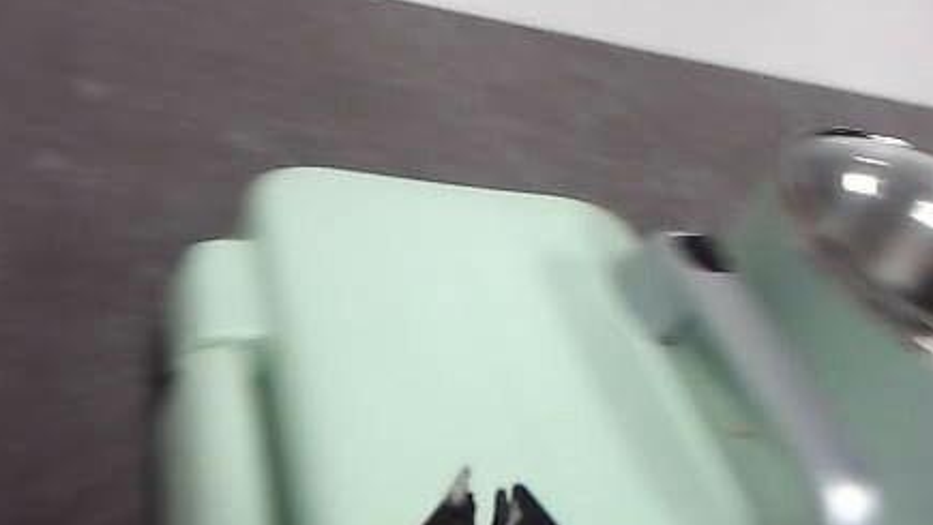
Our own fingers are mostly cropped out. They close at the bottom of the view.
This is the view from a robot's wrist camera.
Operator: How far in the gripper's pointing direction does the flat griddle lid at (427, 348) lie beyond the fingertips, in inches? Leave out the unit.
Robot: 7.1
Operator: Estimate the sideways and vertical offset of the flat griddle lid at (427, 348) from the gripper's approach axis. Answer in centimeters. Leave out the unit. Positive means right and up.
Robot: (-2.0, -5.7)
